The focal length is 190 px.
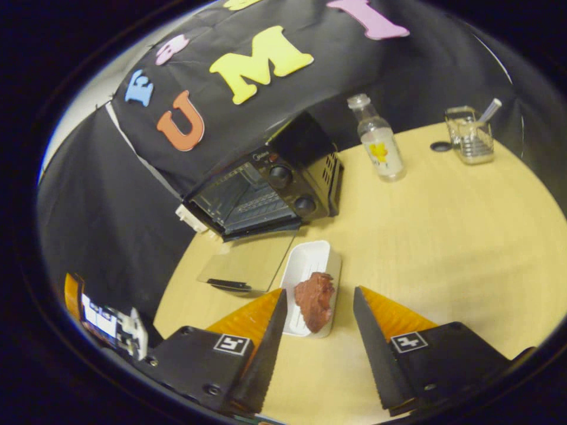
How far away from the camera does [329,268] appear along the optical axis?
0.807 ft

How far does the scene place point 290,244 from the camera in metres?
0.392

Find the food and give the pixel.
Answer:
(315,300)

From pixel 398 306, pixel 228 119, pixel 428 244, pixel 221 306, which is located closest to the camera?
pixel 398 306

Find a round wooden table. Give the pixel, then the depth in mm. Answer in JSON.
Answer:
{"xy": [468, 236], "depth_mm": 161}

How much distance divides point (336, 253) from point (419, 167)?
284 mm

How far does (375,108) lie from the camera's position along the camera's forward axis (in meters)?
0.486

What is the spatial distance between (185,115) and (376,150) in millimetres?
845

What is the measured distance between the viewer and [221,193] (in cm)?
55.6

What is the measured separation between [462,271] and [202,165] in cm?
101.7

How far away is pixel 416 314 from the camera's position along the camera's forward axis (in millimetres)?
76

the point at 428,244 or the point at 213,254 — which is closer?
the point at 428,244

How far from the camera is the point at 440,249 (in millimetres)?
183

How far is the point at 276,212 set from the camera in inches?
17.47

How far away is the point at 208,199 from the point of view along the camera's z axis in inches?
20.23

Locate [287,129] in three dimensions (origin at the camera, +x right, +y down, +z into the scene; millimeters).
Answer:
(3, -164, 303)

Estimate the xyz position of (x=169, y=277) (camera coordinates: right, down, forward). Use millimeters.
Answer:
(-828, 493, 1085)

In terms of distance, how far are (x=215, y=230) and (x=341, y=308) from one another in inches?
15.84

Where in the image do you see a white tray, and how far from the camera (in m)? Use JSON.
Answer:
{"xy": [306, 262], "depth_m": 0.306}

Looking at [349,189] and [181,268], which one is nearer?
[349,189]
